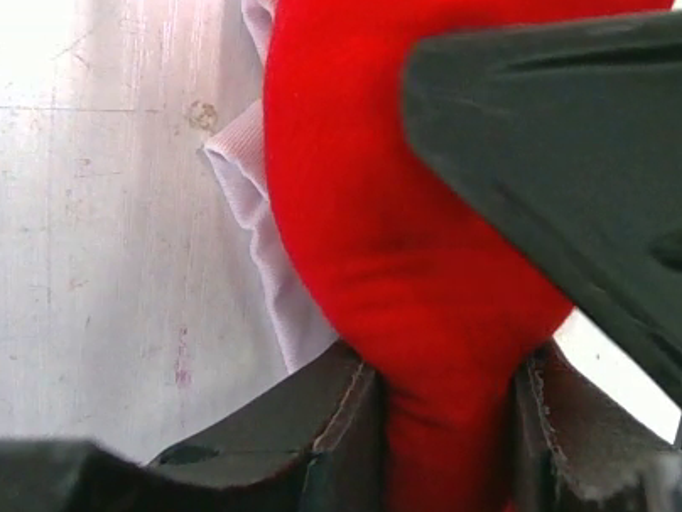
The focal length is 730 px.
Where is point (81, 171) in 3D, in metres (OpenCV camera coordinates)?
(-0.036, -0.012, 0.112)

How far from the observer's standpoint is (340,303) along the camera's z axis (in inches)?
4.01

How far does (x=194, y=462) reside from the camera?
0.073 m

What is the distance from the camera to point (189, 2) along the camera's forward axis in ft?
0.366

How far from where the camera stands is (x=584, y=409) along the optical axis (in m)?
0.085

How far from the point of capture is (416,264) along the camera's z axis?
9.7 centimetres

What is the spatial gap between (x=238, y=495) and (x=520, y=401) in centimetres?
4.8

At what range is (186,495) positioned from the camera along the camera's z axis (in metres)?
0.045

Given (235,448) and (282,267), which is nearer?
(235,448)

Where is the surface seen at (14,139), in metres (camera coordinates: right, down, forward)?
(-0.042, -0.016, 0.106)

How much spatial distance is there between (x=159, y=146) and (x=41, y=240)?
0.069 ft

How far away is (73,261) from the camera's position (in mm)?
116

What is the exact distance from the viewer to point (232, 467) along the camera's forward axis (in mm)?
70

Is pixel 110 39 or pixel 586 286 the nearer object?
pixel 586 286

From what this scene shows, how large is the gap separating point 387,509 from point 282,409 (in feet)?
0.110

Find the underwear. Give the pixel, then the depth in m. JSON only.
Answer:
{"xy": [411, 208], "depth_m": 0.095}

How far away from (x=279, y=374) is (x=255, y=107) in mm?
51

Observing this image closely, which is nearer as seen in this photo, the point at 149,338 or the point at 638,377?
the point at 149,338
